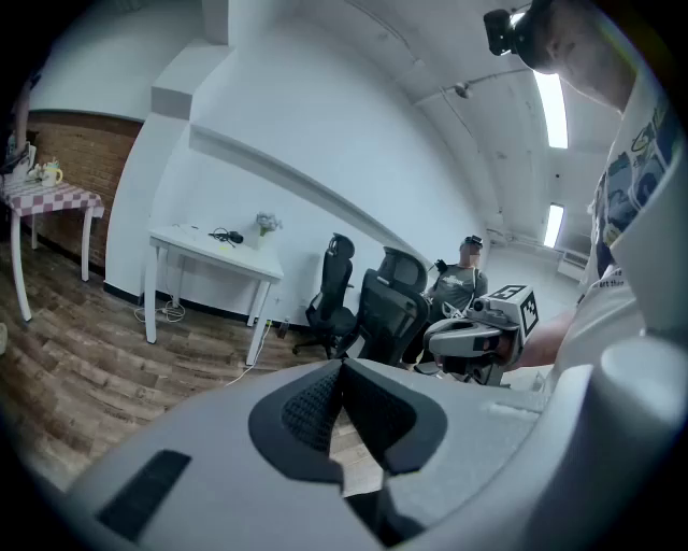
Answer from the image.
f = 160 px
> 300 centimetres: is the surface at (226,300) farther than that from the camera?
Nope
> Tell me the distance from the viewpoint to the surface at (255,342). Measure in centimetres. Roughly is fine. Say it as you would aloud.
One hundred five centimetres
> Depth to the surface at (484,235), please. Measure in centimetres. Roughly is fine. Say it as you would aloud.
Three hundred twenty-nine centimetres
